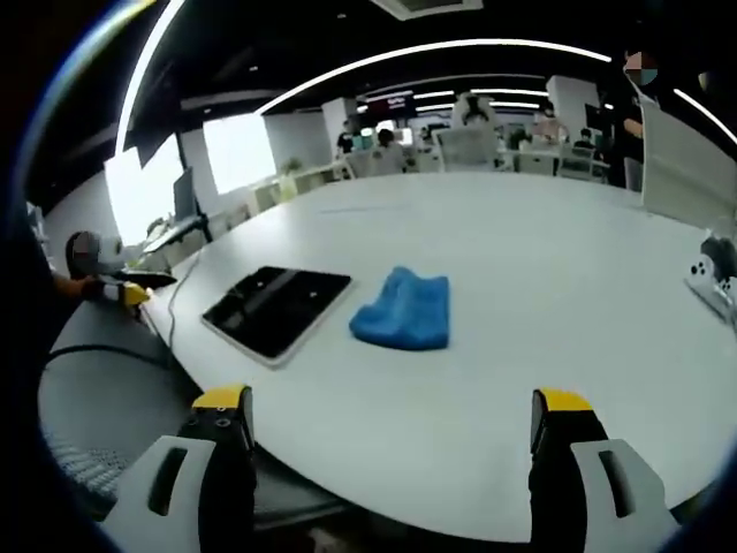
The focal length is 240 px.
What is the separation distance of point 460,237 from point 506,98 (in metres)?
5.514

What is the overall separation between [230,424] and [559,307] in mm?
292

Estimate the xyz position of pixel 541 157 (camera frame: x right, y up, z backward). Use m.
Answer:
(1.843, 1.422, -2.055)

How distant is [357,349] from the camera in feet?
0.735

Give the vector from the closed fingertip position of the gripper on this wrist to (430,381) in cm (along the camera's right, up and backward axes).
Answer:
(2.8, -2.5, -5.2)

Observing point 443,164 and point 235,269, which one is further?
point 443,164

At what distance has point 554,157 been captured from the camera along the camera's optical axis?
6.405 feet

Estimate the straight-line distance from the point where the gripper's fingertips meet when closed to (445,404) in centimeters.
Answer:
6.1

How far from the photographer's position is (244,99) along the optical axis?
3.464m

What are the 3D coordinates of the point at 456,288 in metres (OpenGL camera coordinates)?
(0.090, -0.008, -0.278)

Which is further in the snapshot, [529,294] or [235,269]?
[235,269]

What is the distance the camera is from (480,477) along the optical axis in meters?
0.105

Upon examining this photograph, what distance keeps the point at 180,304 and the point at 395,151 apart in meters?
2.279

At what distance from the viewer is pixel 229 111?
3414 millimetres

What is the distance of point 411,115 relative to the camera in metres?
2.503

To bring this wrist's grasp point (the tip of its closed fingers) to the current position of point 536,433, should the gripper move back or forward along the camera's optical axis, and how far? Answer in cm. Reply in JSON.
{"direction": "back", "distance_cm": 5.3}

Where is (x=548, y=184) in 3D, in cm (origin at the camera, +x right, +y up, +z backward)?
(62.9, 36.2, -69.7)

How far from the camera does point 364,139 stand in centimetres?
357.5

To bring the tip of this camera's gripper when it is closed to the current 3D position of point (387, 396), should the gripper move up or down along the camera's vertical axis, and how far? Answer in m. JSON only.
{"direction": "down", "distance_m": 0.035}

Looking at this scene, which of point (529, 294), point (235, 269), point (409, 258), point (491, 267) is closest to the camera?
point (529, 294)

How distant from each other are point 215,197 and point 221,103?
2081 millimetres

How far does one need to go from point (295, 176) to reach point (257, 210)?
1144mm

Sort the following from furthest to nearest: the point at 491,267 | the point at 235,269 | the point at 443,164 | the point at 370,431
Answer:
the point at 443,164
the point at 235,269
the point at 491,267
the point at 370,431

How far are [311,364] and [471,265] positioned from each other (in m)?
0.237

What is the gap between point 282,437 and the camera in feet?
0.495

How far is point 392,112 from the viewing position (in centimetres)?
255.6

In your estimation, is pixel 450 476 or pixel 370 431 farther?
pixel 370 431
